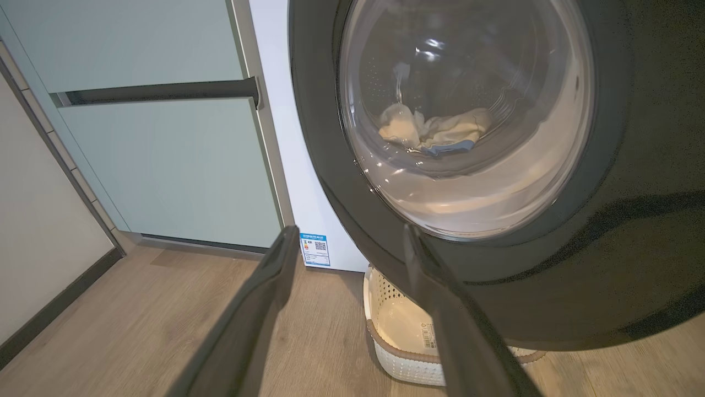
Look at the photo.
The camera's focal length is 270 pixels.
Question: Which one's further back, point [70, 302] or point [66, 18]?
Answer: Point [70, 302]

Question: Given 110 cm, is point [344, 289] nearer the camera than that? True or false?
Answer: True

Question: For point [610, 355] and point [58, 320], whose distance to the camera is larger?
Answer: Point [58, 320]

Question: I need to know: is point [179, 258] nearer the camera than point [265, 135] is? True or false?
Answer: False

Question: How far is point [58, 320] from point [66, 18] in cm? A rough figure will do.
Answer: About 77 cm

